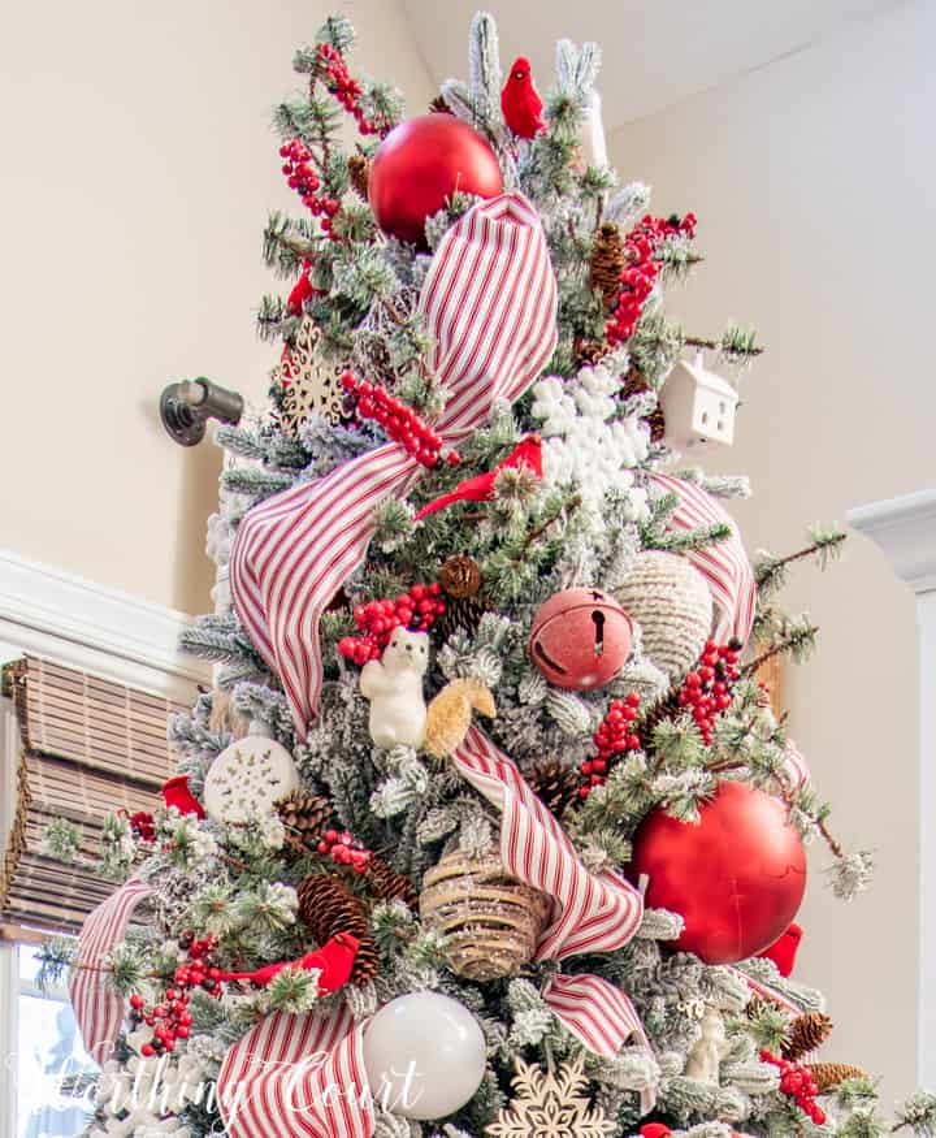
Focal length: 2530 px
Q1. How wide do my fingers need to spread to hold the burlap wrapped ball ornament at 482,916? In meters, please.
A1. 0.113 m

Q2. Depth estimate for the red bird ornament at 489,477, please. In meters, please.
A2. 2.269 m

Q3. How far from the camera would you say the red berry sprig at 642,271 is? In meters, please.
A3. 2.433 m

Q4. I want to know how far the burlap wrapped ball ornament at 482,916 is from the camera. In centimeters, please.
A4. 215.0 cm

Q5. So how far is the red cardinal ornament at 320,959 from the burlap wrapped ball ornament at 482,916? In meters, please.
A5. 0.142 m

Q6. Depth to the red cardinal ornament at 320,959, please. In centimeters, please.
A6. 213.7 cm

